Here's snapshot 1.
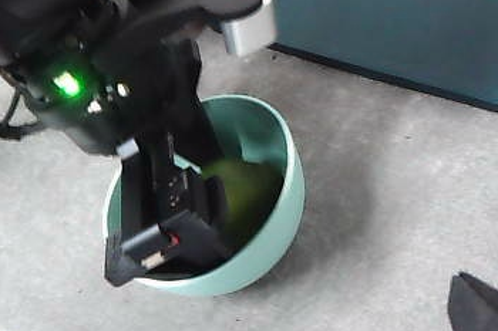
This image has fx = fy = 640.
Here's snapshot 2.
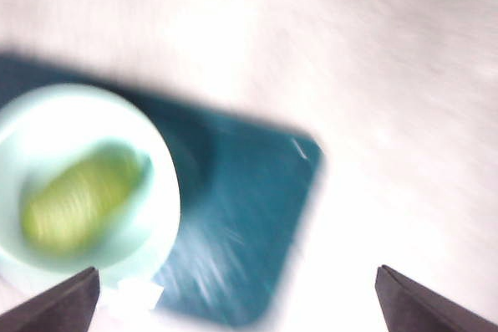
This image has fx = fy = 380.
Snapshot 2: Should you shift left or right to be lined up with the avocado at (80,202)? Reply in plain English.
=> From what I can see, left.
